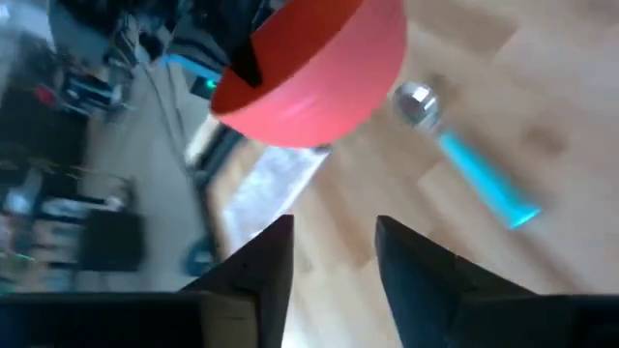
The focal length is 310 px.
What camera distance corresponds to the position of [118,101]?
203.83 inches

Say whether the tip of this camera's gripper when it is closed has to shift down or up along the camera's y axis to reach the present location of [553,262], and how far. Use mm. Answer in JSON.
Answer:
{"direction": "down", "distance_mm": 48}

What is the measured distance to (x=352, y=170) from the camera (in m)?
0.413

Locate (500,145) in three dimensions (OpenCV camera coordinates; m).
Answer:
(0.176, -0.029, 0.291)

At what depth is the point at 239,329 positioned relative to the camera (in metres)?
0.046

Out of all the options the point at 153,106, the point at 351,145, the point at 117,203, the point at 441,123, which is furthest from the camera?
the point at 153,106

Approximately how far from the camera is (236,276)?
0.063 metres

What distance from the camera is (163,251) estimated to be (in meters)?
2.933

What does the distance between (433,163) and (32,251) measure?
4.029 m

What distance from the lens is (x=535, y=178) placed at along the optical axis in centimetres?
26.5

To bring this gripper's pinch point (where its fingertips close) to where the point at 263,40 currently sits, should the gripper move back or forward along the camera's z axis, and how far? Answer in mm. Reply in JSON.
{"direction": "forward", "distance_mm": 170}

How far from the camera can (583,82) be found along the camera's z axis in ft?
0.841

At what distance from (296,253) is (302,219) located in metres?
0.049

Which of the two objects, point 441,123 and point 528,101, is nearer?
point 528,101

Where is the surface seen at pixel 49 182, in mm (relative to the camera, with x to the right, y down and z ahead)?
(-3112, 64, 3677)

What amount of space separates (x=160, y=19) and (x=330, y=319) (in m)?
0.358

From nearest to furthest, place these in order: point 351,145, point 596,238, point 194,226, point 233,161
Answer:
point 596,238 < point 351,145 < point 233,161 < point 194,226

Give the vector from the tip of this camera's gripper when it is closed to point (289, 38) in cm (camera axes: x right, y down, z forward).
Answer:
(-3.0, -14.1, 16.4)

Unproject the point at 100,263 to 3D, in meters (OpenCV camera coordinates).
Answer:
(-2.040, 0.835, 2.987)

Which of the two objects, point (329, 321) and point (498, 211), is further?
point (329, 321)

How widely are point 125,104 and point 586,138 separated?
5984 mm

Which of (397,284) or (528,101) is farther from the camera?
(528,101)

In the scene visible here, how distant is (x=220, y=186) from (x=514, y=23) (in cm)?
55.3

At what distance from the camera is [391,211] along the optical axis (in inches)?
14.10

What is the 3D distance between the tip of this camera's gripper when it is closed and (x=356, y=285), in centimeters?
28.3

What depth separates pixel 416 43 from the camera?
387 mm

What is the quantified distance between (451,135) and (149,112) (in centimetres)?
476.5
